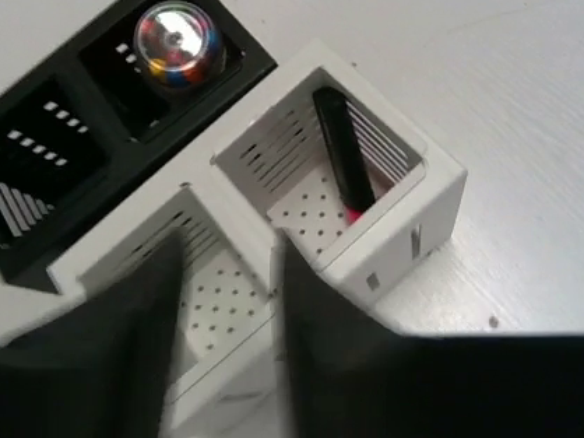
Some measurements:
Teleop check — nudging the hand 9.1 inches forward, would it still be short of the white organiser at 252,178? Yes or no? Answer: no
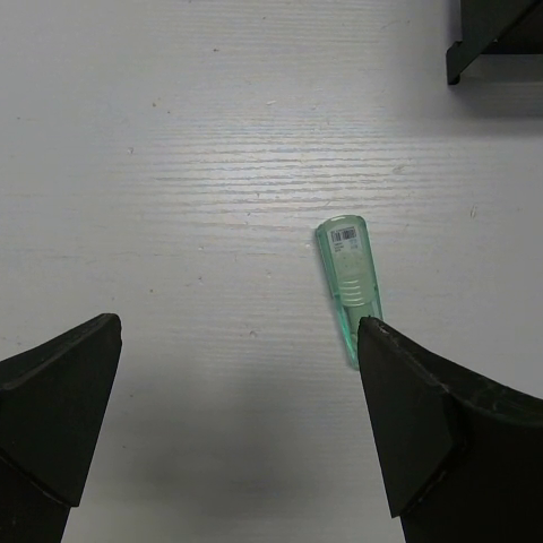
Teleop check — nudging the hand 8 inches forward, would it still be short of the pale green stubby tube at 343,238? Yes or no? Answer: no
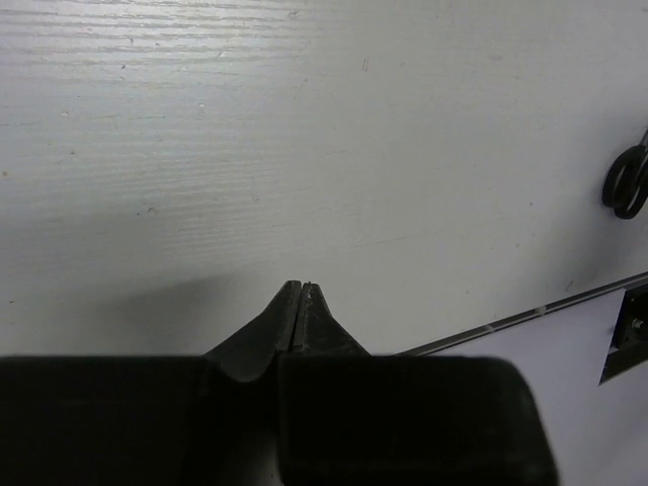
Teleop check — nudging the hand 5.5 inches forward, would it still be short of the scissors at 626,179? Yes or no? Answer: yes
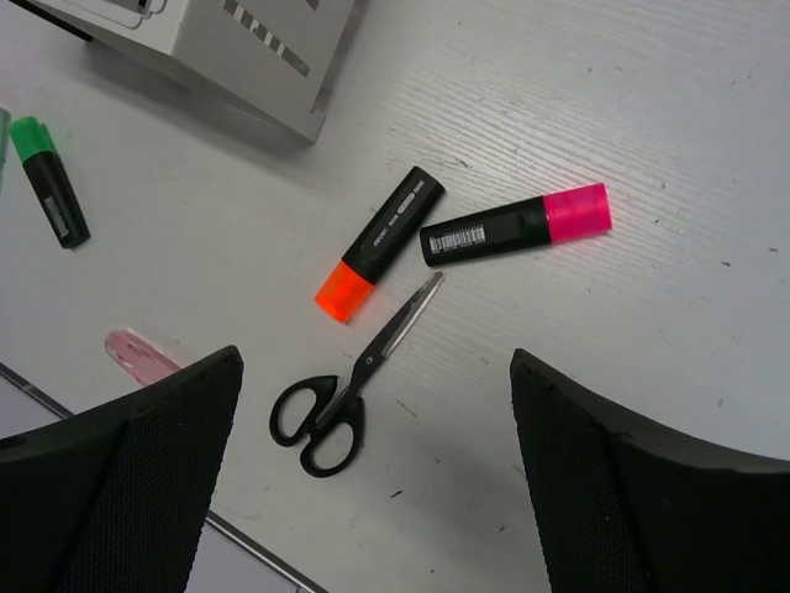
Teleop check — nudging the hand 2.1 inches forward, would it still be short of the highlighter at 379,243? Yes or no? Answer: yes
